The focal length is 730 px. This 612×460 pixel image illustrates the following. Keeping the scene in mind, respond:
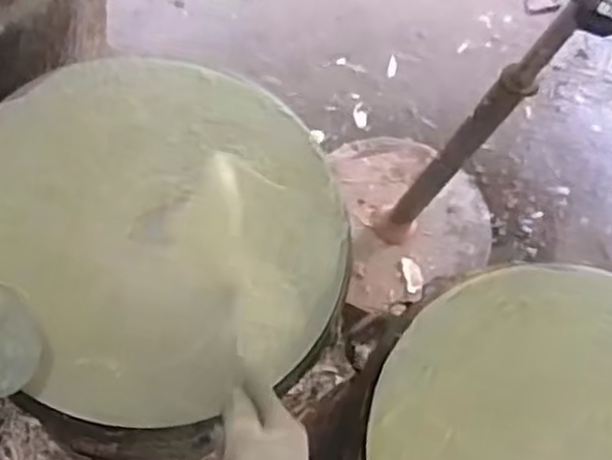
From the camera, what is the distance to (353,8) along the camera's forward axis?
1.999 metres

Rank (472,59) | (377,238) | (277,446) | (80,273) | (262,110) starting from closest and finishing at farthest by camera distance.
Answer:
(277,446) → (80,273) → (262,110) → (377,238) → (472,59)

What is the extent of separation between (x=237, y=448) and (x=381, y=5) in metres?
1.647

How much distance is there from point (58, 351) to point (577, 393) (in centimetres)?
48.3

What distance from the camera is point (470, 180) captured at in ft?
5.881

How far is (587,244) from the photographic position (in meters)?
1.856

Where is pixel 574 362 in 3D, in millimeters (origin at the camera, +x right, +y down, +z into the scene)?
(244, 127, 734)

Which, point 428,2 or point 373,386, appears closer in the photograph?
point 373,386

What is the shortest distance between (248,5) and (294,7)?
11.4 cm

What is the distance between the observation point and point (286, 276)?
71.4cm

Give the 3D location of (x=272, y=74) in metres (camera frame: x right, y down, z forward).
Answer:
(-0.093, -0.371, 1.870)

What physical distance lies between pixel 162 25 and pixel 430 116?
68.5 cm

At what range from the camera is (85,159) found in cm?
70.6

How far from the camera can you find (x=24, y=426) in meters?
1.353

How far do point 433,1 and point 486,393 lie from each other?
153.1cm

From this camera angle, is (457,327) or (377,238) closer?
(457,327)

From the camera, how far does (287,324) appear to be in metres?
0.701

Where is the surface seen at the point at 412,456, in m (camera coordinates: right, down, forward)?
(0.095, 0.205, 0.670)

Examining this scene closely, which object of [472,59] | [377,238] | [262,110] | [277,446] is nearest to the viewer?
[277,446]

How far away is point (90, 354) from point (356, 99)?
1320 millimetres

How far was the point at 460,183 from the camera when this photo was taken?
1.778m

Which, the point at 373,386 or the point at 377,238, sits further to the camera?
the point at 377,238

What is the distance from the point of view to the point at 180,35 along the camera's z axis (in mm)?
1818
